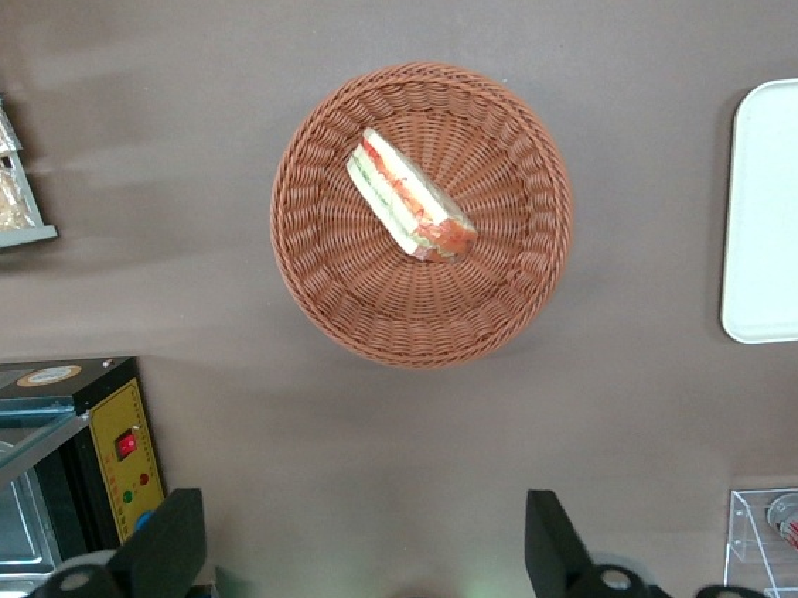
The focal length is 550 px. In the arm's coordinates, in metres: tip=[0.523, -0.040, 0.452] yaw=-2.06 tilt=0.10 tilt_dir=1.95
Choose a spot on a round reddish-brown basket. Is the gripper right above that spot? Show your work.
Round reddish-brown basket: at (321, 280)
Where the gripper would land: (423, 271)
Error right in the image ≈ -0.109 m
Error up in the image ≈ -0.007 m
Image right, in the arm's axes = (cos(yaw), sin(yaw)) = (cos(-2.06), sin(-2.06)) = (-0.470, -0.883)
Image up, in the arm's axes = (-sin(yaw), cos(yaw)) = (0.883, -0.470)
Move = error right × image right + error up × image up = -0.109 × (-0.470, -0.883) + (-0.007) × (0.883, -0.470) = (0.045, 0.100) m
Target = tip + move = (0.523, -0.040) + (0.045, 0.100) = (0.568, 0.060) m
Distance to move = √(0.045² + 0.100²) = 0.110 m
Lined up (within 0.02 m)? 0.110 ≥ 0.02, so no
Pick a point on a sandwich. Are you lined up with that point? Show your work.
Sandwich: at (411, 200)
Where the gripper would land: (423, 271)
Error right in the image ≈ -0.007 m
Error up in the image ≈ 0.078 m
Image right, in the arm's axes = (cos(yaw), sin(yaw)) = (cos(-2.06), sin(-2.06)) = (-0.470, -0.883)
Image up, in the arm's axes = (-sin(yaw), cos(yaw)) = (0.883, -0.470)
Move = error right × image right + error up × image up = -0.007 × (-0.470, -0.883) + 0.078 × (0.883, -0.470) = (0.072, -0.030) m
Target = tip + move = (0.523, -0.040) + (0.072, -0.030) = (0.595, -0.070) m
Distance to move = √(0.072² + (-0.030)²) = 0.078 m
Lined up (within 0.02 m)? 0.078 ≥ 0.02, so no
